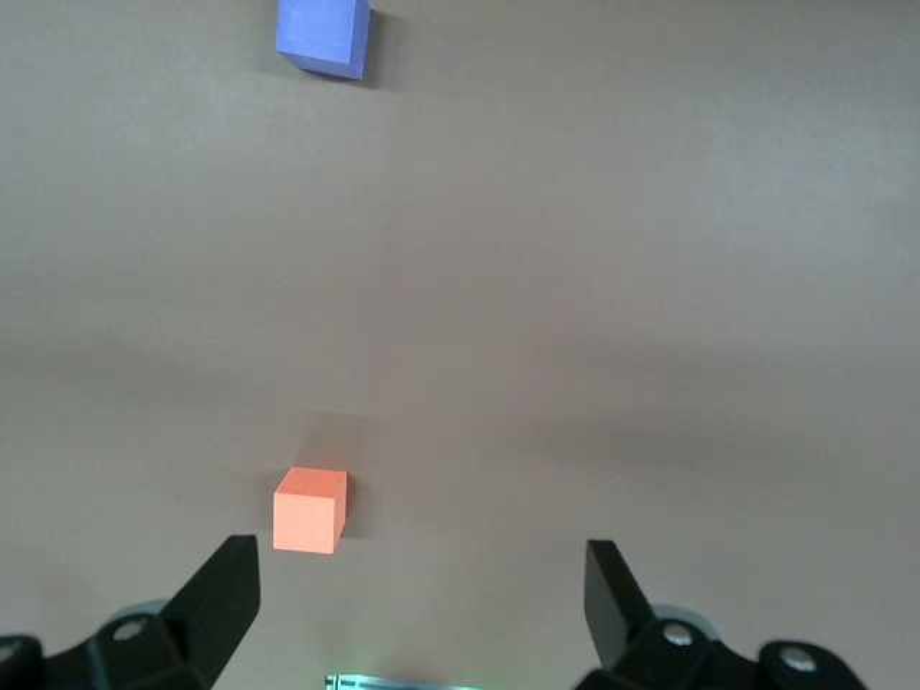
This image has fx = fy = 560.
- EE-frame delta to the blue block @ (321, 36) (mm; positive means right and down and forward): [-99, -271, +306]
